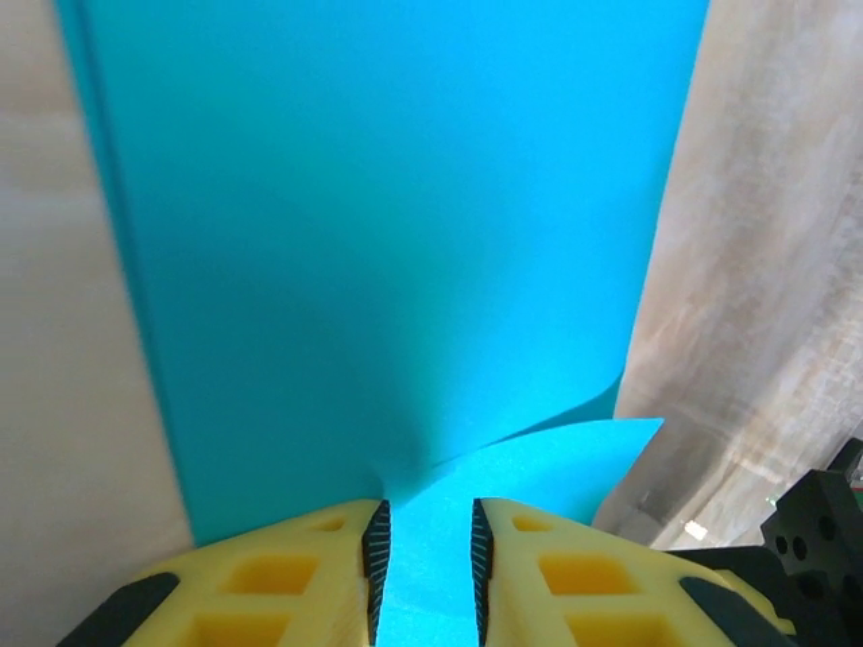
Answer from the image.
**What lateral and vertical jog brings the TCP onto the line toward the paper at column 391, row 243?**
left 0.5 centimetres, up 5.0 centimetres

**Work out how far the paper at column 391, row 243 is from the camera's viewpoint.**
about 7.5 centimetres

